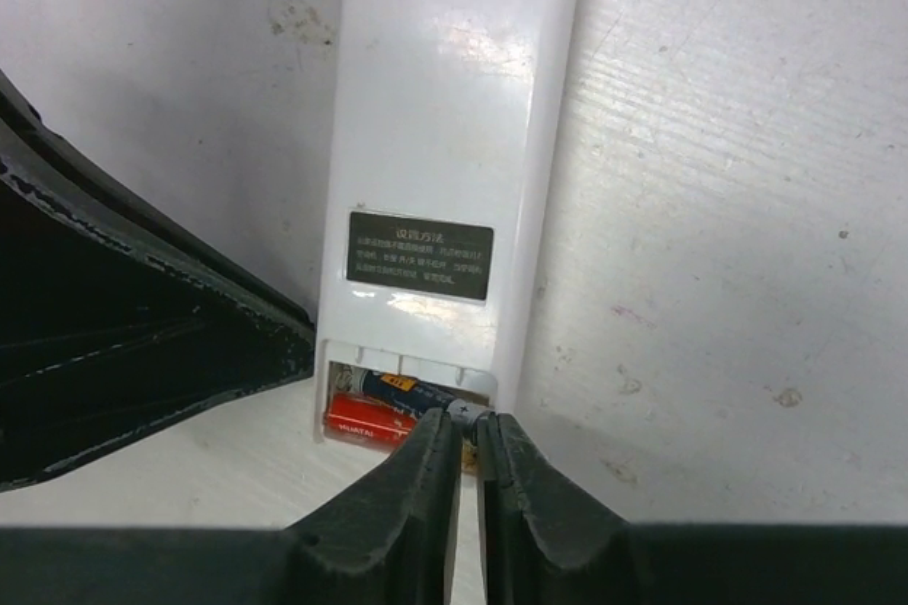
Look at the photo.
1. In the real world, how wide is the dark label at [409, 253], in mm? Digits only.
17
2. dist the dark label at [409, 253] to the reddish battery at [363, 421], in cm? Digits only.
4.8
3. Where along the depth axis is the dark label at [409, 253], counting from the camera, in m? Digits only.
0.152
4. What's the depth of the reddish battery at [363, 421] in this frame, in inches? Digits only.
6.6
